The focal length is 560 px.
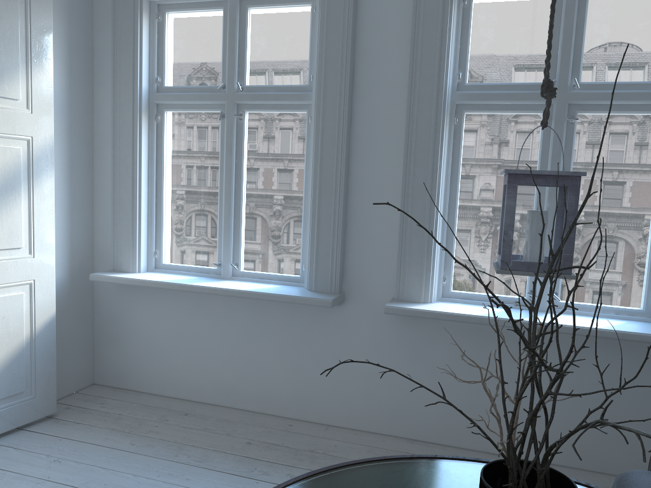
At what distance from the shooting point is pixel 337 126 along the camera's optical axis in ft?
9.45

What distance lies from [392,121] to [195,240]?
4.45ft

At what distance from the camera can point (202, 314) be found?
3302 mm

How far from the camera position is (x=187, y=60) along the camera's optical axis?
128 inches

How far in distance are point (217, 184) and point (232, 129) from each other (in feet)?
1.10

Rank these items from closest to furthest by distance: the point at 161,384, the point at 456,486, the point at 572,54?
the point at 456,486 → the point at 572,54 → the point at 161,384

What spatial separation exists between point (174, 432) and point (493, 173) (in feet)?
6.91

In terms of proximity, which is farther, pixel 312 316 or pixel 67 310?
pixel 67 310

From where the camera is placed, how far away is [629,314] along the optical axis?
267 cm

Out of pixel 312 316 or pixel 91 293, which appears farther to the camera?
pixel 91 293

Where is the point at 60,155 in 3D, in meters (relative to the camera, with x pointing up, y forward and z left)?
(0.56, 3.17, 1.49)

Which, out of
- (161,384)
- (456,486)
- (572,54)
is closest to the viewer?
(456,486)

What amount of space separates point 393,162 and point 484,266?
2.31ft

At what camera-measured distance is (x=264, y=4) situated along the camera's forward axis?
3.06 metres

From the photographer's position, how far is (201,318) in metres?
3.30

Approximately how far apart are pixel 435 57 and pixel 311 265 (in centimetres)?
121

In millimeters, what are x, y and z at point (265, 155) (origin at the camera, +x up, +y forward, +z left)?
(557, 3172, 338)

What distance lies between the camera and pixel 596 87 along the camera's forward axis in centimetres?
262

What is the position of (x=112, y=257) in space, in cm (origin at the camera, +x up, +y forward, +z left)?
(-2, 337, 128)

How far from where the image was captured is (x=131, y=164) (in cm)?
327

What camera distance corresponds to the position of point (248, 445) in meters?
2.83

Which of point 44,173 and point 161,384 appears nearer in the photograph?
point 44,173

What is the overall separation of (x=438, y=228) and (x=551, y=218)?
3.79 feet
